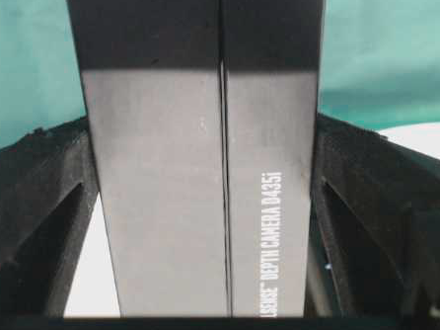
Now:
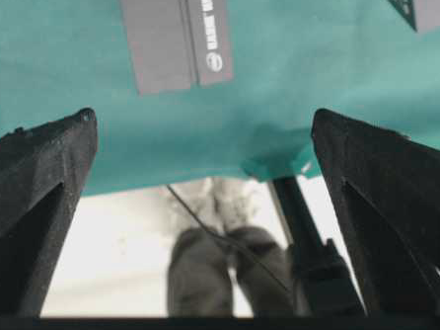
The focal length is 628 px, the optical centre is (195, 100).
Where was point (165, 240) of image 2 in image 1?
hidden
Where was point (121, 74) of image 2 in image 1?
hidden
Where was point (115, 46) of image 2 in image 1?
hidden
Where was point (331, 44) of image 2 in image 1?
[340, 12]
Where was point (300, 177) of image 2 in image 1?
hidden
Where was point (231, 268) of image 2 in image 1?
hidden
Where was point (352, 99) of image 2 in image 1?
[362, 65]
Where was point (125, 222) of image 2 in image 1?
hidden
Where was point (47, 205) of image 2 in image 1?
on the gripper
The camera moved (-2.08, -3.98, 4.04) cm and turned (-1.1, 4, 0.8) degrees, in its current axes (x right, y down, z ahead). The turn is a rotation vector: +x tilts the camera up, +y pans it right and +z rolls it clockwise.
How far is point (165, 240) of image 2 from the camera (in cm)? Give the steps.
Match in image 1: hidden, so can't triangulate
Depth by eye ~ 139.9 cm
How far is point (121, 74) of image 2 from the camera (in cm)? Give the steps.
Match in image 1: hidden, so can't triangulate
Depth by eye ~ 44.5 cm
